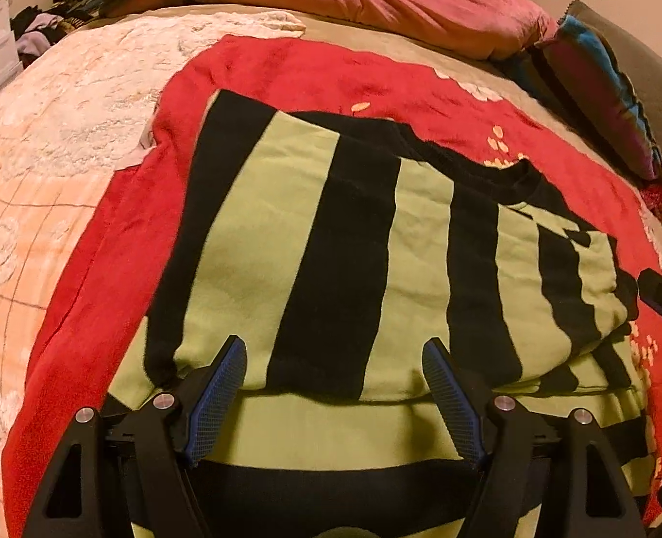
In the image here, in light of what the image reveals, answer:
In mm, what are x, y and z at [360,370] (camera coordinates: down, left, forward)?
(44, -13, 125)

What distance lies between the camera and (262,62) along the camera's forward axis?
24.0cm

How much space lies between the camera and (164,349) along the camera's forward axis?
4.14 inches

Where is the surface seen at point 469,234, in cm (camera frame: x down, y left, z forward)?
(-2.3, -9.2, 18.2)

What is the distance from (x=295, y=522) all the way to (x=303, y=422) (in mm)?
47

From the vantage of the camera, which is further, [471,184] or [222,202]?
[471,184]

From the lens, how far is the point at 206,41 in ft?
0.98

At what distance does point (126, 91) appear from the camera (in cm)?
22.4

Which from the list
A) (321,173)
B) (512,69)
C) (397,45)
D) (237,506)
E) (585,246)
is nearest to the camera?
(237,506)

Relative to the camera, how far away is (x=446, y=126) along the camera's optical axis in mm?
261

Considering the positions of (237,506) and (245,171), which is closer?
(237,506)

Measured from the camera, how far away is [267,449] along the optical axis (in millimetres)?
106

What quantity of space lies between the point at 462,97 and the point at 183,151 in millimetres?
336

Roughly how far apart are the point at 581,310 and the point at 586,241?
4.29 inches

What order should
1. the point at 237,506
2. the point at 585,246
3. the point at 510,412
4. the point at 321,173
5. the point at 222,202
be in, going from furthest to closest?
1. the point at 585,246
2. the point at 321,173
3. the point at 222,202
4. the point at 237,506
5. the point at 510,412

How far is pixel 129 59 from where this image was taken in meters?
0.27

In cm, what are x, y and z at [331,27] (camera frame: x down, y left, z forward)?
(-45.3, 0.0, 42.6)

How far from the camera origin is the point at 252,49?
0.822 ft

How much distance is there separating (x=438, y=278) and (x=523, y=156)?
0.25 meters

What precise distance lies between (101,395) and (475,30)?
31.00 inches

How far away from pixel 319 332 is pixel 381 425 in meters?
0.05

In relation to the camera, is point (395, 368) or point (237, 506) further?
point (395, 368)

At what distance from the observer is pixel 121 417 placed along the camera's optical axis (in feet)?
0.21
